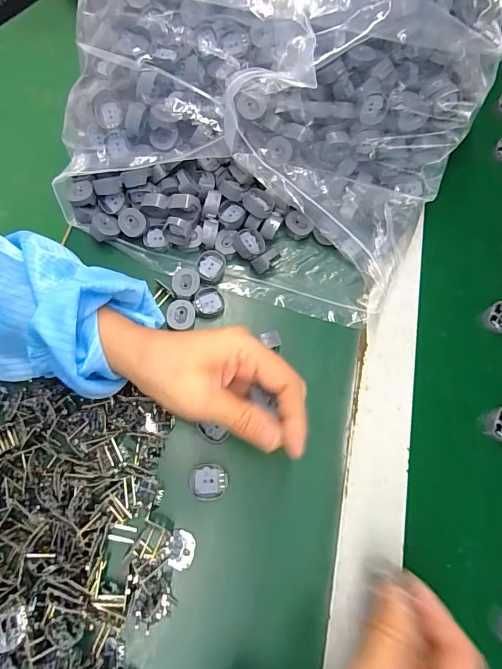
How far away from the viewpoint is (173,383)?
273 millimetres

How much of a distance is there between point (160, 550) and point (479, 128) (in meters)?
0.53

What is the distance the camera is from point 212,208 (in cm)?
39.0

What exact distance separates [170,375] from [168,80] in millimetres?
254

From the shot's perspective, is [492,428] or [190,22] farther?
[492,428]

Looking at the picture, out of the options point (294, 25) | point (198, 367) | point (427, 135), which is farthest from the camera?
point (427, 135)

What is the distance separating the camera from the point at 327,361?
0.39 metres

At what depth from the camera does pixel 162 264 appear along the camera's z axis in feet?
1.31

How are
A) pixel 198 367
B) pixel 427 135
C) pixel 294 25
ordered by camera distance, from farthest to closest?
1. pixel 427 135
2. pixel 294 25
3. pixel 198 367

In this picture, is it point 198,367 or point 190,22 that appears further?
point 190,22

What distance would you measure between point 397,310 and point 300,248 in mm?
105

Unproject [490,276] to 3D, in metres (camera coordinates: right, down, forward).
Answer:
(0.233, -0.063, 0.436)

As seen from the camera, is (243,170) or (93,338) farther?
(243,170)

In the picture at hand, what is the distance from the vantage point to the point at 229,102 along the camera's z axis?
0.31 m

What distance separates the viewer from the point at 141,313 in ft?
1.15

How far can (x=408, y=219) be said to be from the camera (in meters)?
0.40

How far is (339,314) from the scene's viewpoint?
0.40 m

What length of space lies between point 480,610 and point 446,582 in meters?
0.03

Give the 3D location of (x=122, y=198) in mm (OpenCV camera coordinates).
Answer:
(-124, -133, 383)

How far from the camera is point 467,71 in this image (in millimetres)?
366

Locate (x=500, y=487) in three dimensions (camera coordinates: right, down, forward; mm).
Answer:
(204, 120, 400)

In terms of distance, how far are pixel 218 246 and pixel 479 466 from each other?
0.965ft
